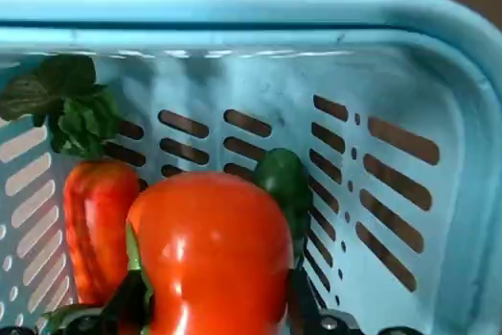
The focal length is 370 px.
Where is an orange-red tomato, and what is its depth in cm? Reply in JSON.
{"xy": [209, 263], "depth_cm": 13.1}
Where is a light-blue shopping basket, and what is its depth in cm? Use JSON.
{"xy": [218, 9], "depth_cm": 7.7}
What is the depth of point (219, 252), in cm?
13.2
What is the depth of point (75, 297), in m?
0.240
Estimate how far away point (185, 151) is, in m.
0.243
